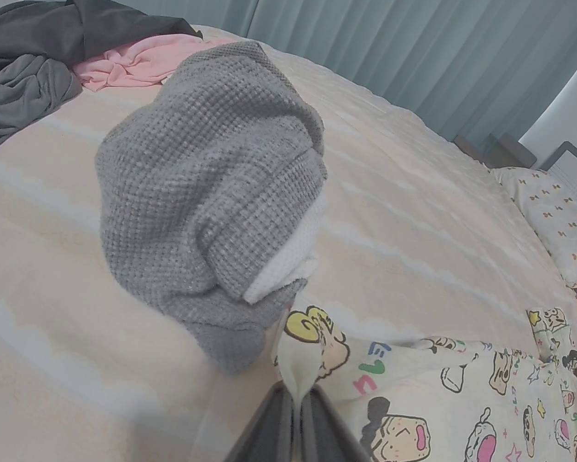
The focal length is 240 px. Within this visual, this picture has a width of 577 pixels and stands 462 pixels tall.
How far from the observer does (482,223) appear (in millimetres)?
345

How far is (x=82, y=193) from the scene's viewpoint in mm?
128

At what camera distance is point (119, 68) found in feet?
0.792

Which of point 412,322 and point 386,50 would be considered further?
point 386,50

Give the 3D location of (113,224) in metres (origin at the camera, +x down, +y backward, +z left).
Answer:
(-0.004, -0.086, 0.072)

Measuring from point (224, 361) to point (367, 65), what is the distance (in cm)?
138.9

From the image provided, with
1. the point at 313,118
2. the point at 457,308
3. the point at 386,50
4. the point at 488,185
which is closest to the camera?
the point at 313,118

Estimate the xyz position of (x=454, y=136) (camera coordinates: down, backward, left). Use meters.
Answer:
(-0.610, -1.248, -1.010)

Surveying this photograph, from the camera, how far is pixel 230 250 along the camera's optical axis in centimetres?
8.4

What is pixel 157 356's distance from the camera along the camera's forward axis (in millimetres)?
89

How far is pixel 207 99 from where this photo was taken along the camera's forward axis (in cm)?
9.0

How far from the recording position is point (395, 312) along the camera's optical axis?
14.9 cm

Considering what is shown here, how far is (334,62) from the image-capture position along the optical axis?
42.25 inches

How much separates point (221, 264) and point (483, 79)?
5.448 ft

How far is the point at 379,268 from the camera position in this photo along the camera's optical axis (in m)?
0.174

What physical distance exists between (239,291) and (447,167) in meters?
0.636

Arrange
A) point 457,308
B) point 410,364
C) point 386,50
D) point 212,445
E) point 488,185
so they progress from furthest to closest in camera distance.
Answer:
point 386,50
point 488,185
point 457,308
point 410,364
point 212,445

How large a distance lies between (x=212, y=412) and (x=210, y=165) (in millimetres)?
100

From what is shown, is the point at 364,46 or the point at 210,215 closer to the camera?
the point at 210,215

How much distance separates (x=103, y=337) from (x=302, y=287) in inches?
4.00

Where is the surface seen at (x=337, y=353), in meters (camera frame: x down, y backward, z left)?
(0.058, -0.103, -0.024)

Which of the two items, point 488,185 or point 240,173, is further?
point 488,185
